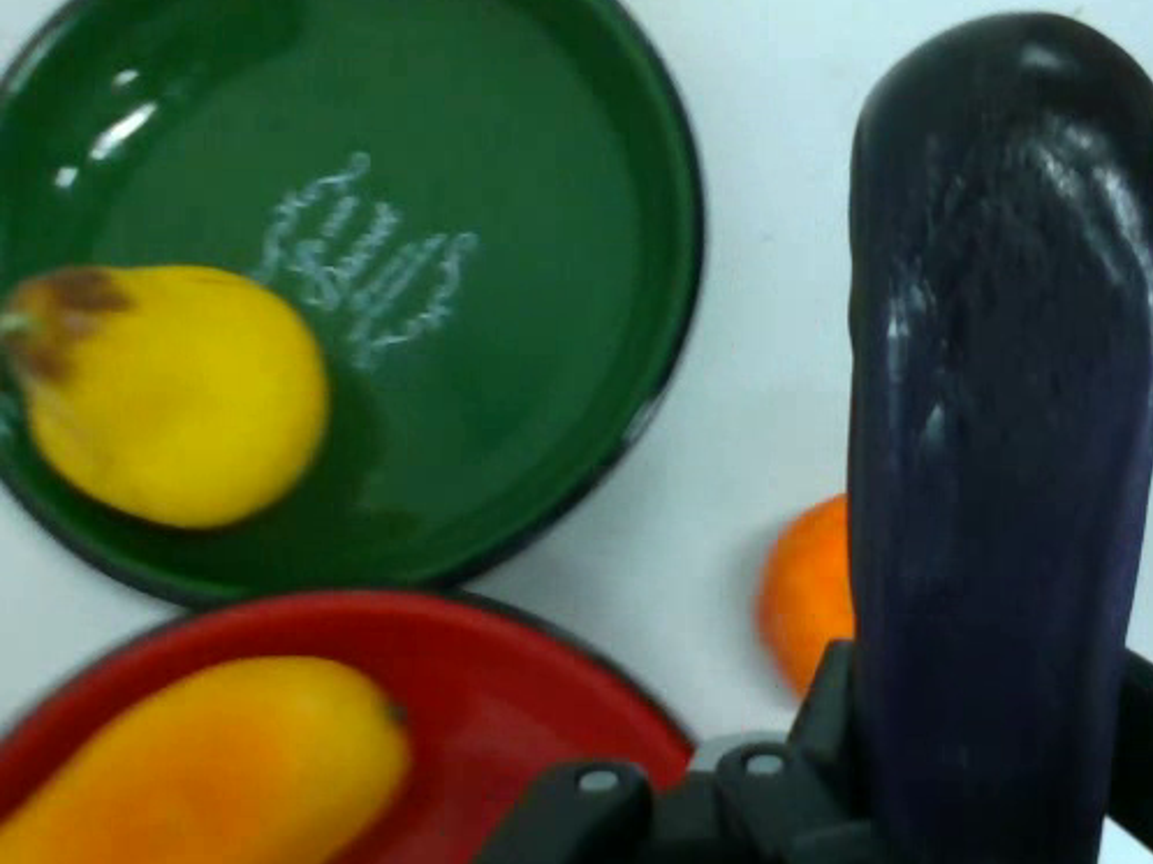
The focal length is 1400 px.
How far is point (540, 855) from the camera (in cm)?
13.2
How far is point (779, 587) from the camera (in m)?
0.352
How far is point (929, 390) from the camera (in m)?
0.141
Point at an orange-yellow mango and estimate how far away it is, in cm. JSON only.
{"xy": [174, 830], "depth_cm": 34.9}
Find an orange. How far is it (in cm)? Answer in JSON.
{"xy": [806, 591], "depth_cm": 34.6}
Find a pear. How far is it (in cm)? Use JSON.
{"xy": [163, 394], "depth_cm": 32.7}
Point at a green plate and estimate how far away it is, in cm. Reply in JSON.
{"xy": [533, 216], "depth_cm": 38.9}
